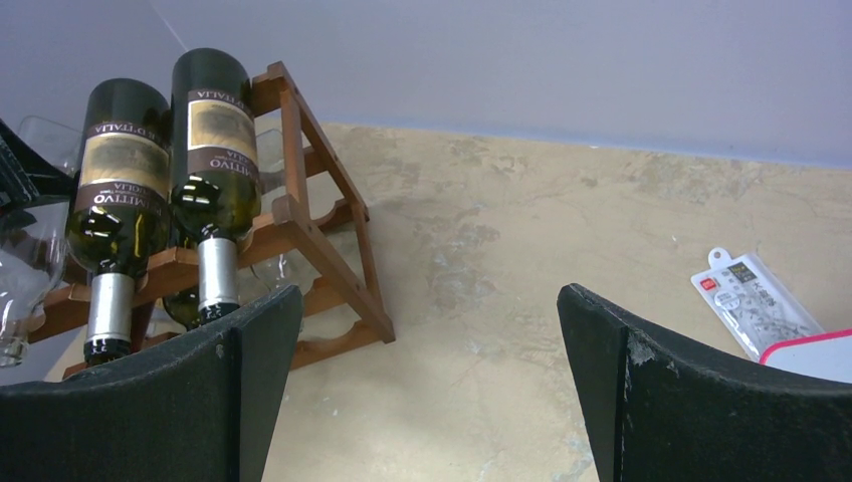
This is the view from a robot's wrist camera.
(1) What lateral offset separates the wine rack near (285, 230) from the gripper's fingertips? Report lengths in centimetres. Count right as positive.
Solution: -11.6
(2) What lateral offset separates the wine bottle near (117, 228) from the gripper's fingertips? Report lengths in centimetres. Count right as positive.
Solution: -26.3
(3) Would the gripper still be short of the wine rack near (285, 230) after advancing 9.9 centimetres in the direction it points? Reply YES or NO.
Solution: YES
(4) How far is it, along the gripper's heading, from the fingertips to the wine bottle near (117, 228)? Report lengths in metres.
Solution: 0.156
